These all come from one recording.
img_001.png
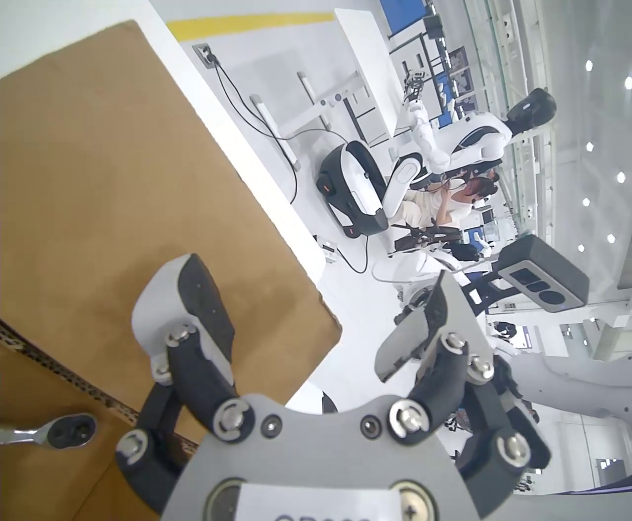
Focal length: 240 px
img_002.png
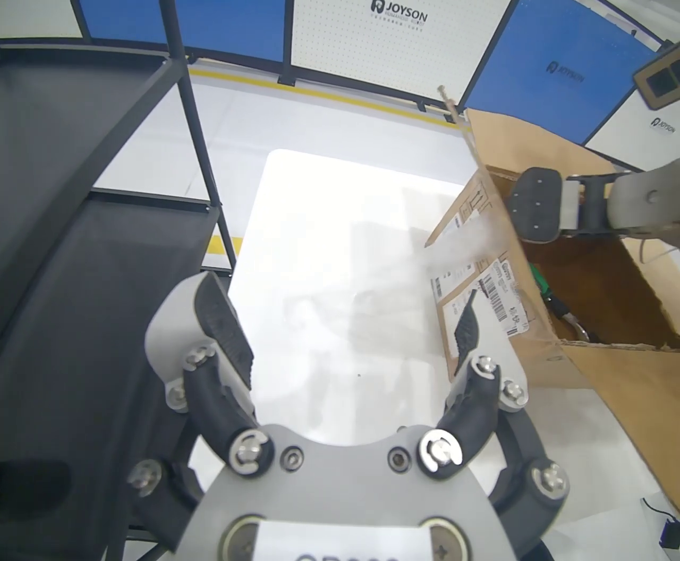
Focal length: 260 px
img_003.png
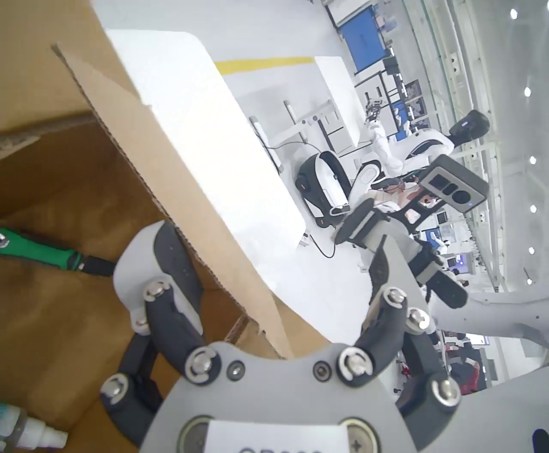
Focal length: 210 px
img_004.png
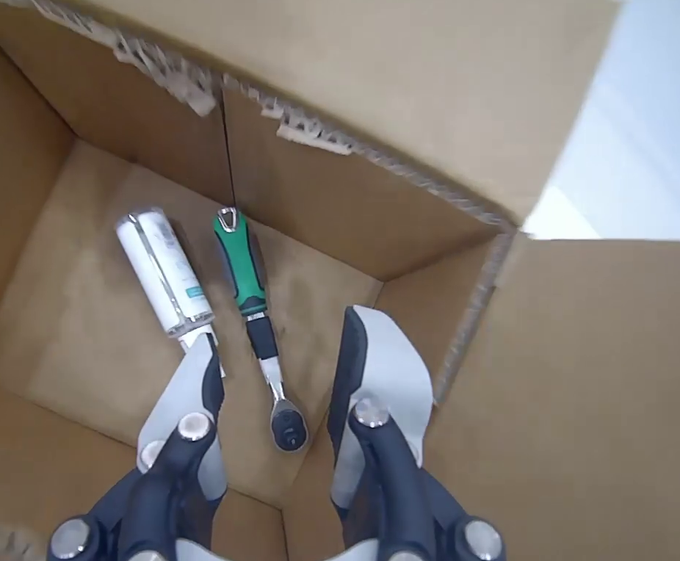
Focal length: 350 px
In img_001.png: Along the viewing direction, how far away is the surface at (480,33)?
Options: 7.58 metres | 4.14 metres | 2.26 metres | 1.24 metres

4.14 metres

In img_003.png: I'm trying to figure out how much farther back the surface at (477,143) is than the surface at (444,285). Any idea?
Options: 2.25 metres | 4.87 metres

4.87 metres

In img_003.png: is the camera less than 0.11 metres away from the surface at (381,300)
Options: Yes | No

Yes

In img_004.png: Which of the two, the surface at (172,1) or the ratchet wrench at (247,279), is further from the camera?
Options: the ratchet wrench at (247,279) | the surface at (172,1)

the ratchet wrench at (247,279)

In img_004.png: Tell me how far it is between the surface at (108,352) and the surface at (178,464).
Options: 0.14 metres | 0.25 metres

0.25 metres

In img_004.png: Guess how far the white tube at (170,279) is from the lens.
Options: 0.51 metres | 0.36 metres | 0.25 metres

0.25 metres

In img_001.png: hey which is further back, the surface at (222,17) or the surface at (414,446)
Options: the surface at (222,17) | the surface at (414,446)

the surface at (222,17)

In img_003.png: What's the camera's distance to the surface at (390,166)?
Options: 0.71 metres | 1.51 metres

1.51 metres

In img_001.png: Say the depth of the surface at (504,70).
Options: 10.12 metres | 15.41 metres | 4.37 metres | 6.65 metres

4.37 metres

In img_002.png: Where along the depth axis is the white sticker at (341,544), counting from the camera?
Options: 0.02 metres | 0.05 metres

0.05 metres

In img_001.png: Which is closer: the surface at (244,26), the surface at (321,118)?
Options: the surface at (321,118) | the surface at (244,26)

the surface at (244,26)

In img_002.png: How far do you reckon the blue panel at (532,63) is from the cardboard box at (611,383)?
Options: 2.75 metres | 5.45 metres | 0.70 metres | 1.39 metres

2.75 metres

